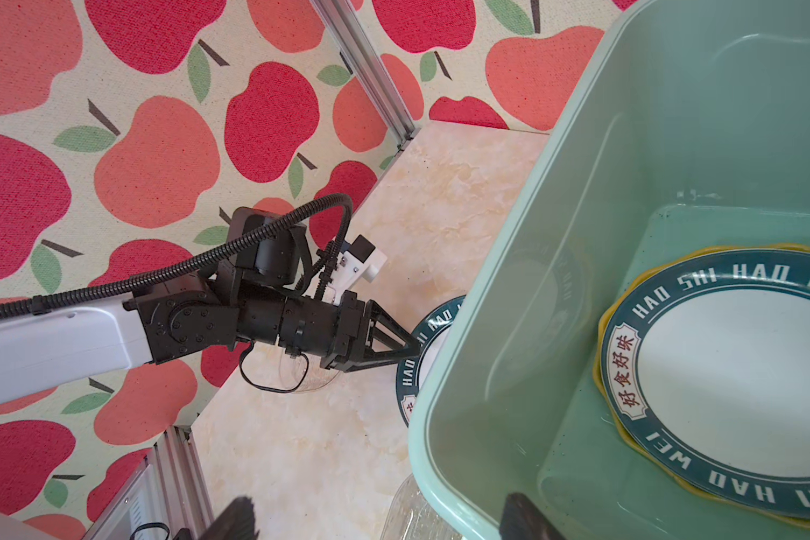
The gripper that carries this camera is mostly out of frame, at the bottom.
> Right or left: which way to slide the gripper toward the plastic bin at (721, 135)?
right
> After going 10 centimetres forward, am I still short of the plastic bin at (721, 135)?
Yes
